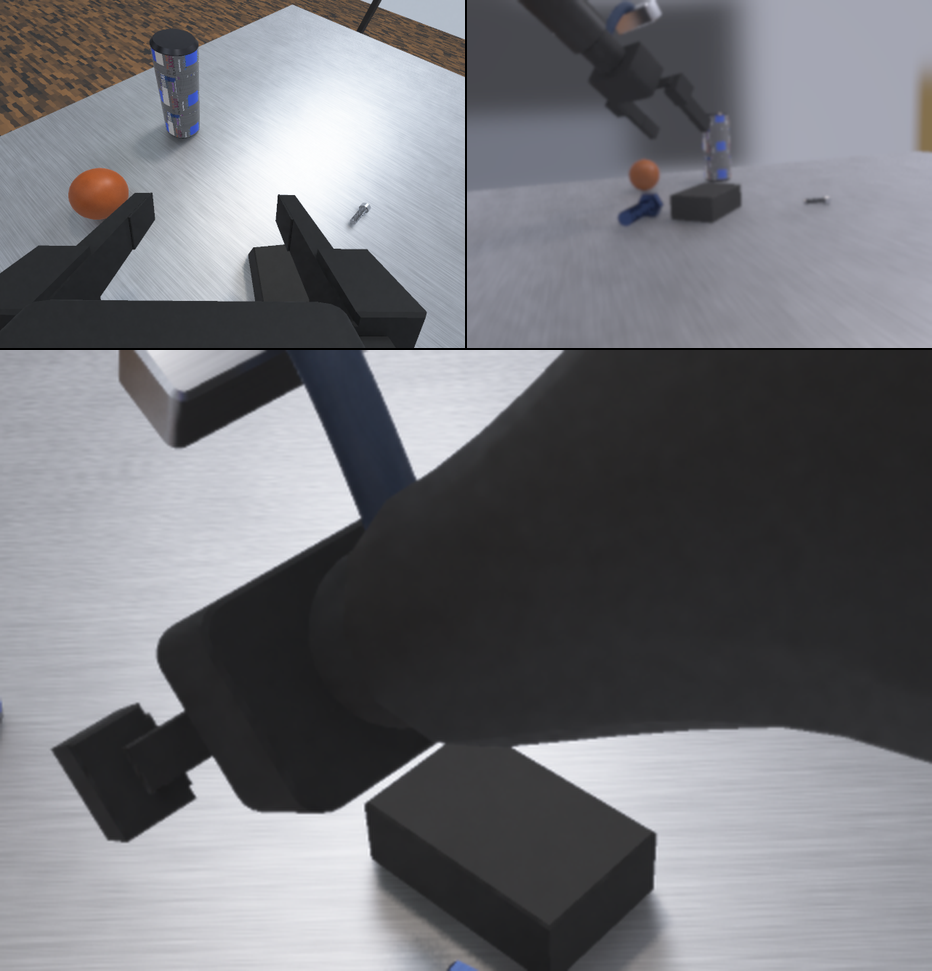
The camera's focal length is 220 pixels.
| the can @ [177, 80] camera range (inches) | 10 |
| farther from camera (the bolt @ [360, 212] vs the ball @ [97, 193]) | bolt |
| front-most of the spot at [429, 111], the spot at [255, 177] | spot at [255, 177] |
